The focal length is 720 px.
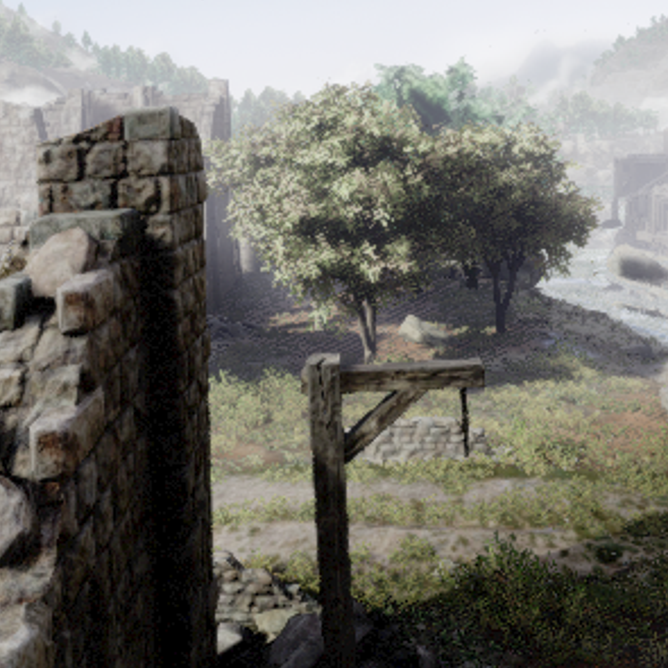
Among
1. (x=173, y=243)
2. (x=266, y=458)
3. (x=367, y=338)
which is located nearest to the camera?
(x=173, y=243)

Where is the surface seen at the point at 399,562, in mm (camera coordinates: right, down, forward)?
(1028, 3482, 12401)

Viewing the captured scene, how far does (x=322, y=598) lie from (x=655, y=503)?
30.2 ft

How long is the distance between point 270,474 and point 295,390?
4.84 metres

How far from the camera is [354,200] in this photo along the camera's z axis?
18.3m

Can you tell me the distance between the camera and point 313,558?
1271 cm

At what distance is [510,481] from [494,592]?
3867 millimetres

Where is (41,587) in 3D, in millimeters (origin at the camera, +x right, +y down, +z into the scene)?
(-1786, 1490, 4761)

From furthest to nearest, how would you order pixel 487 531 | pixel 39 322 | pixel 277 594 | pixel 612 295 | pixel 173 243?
pixel 612 295 → pixel 487 531 → pixel 277 594 → pixel 173 243 → pixel 39 322

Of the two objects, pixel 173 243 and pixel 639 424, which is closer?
pixel 173 243

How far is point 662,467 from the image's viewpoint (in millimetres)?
15666

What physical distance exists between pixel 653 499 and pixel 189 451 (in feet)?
32.2

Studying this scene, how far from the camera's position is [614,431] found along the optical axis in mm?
17707

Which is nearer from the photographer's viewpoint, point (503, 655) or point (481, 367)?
point (481, 367)

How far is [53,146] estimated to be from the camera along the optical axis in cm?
671

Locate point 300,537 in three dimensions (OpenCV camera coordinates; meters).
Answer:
(-0.60, 3.38, 13.44)

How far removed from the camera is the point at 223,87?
45857mm

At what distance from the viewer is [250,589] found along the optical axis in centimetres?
1136

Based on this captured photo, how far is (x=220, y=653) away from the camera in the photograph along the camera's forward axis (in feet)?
34.6

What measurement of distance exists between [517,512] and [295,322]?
21.7 m

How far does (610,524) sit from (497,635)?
143 inches

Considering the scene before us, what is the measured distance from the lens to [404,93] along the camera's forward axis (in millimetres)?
37815
